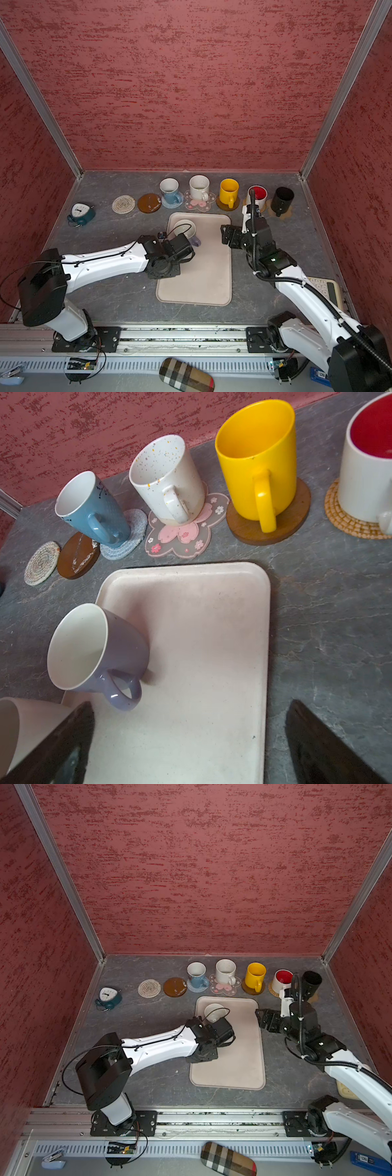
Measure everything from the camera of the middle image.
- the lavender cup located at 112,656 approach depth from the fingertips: 11.7 cm
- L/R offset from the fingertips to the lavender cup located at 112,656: left: 7.8 cm
